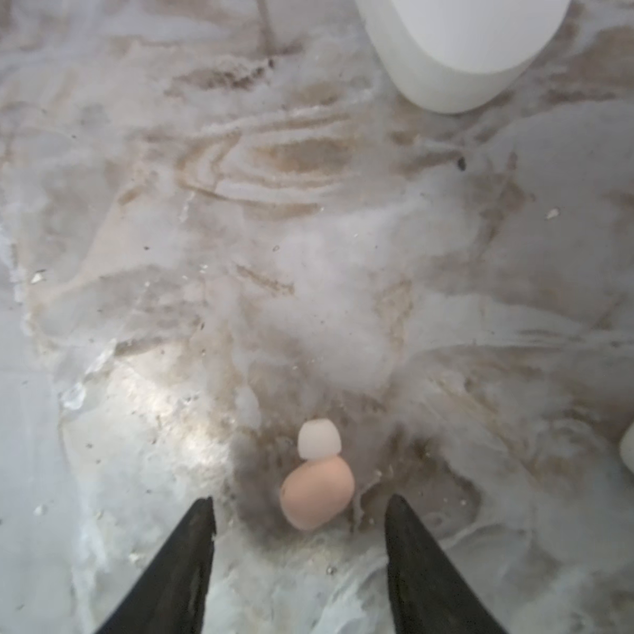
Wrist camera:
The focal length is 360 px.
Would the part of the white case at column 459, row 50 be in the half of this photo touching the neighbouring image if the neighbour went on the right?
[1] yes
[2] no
[1]
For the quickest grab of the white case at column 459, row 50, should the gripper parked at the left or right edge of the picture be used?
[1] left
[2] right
[2]
